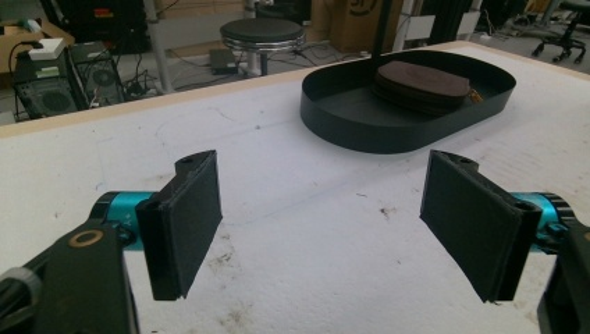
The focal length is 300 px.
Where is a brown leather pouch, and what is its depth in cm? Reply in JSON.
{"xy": [425, 89], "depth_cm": 33.6}
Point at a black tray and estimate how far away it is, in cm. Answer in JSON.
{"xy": [338, 124], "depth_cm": 27.9}
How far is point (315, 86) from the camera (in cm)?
36.3
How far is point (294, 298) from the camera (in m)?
0.169
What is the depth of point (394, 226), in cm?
21.4
